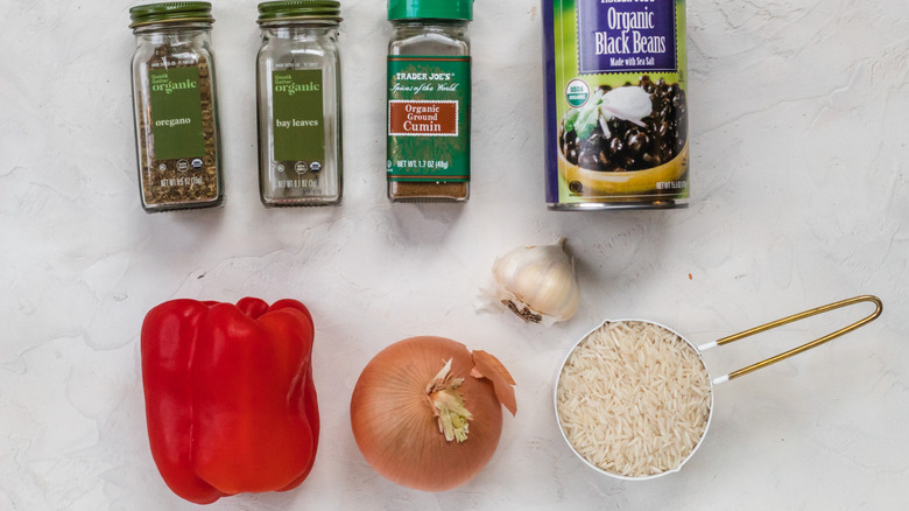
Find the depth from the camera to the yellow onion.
56.0 cm.
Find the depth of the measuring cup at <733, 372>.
58.3 cm.
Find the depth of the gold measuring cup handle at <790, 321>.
57.9 cm.
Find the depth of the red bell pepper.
56.3 cm.
